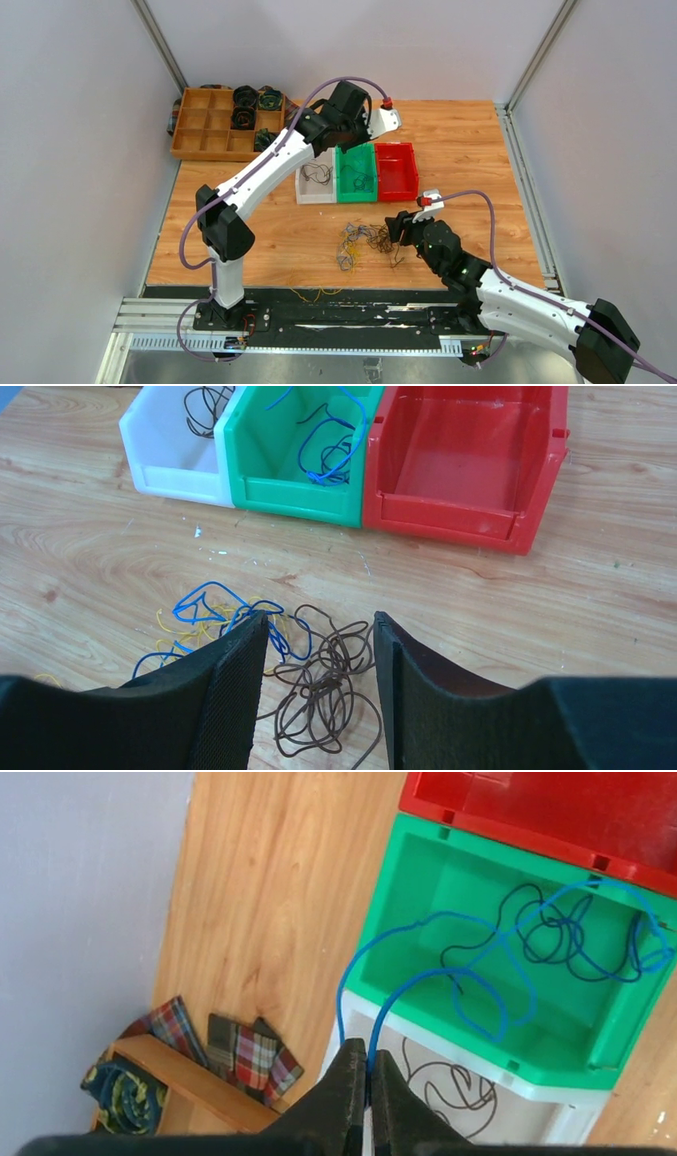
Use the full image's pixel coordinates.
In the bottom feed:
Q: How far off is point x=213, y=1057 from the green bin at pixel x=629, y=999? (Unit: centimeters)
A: 39.6
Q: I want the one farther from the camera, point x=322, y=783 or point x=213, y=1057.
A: point x=213, y=1057
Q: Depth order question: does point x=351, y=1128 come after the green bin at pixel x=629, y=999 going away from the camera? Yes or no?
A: No.
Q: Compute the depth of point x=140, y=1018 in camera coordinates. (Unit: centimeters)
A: 58.7
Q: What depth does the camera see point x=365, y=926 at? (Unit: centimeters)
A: 32.9
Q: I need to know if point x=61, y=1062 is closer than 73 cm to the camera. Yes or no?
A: Yes.
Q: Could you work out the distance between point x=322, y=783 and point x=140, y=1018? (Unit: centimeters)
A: 34.4
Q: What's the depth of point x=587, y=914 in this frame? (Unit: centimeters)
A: 32.1
